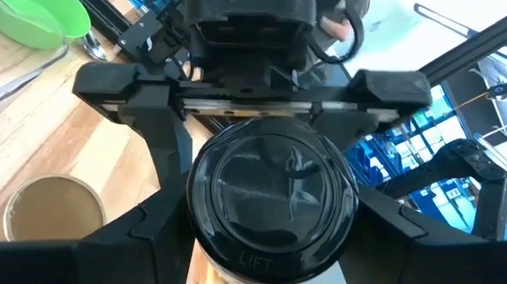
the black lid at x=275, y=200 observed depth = 73 mm
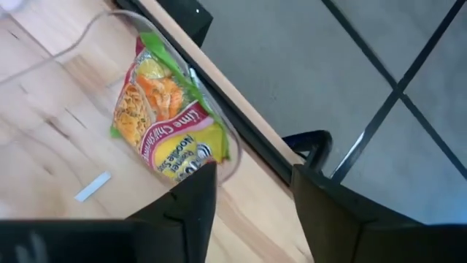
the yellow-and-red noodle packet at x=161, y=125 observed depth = 208 mm
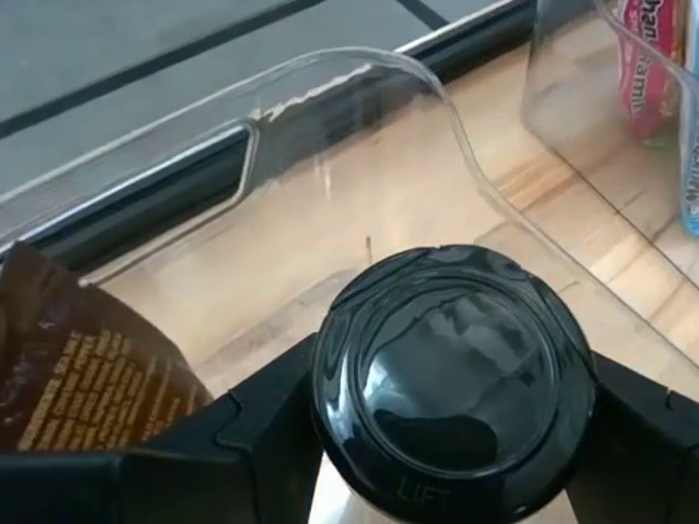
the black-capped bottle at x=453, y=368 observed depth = 74 mm
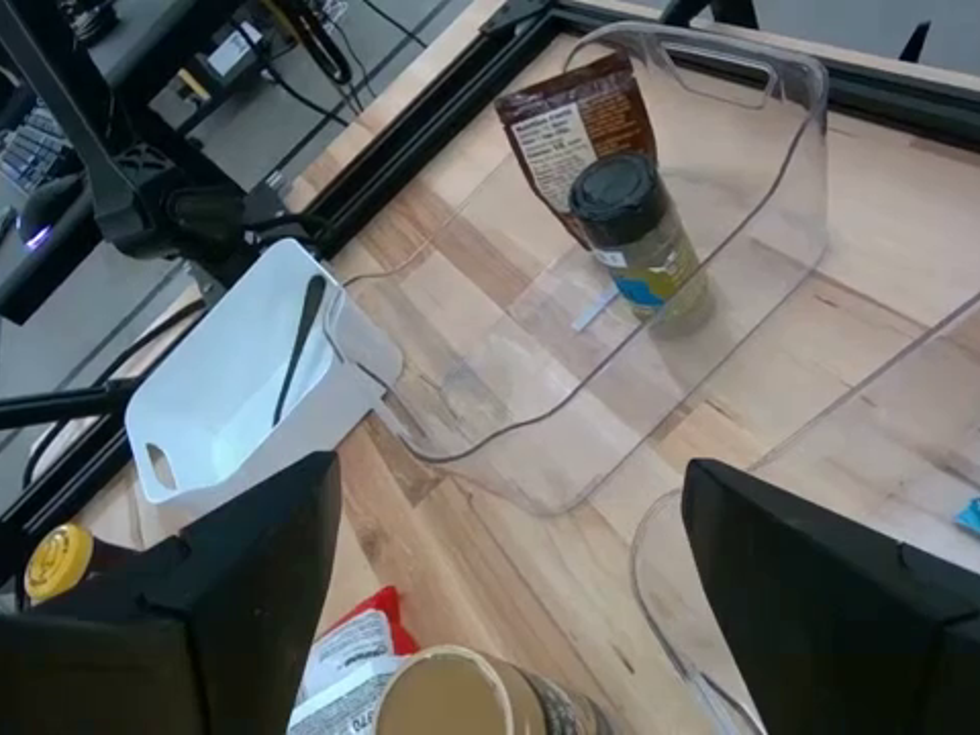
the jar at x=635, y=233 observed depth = 320 mm
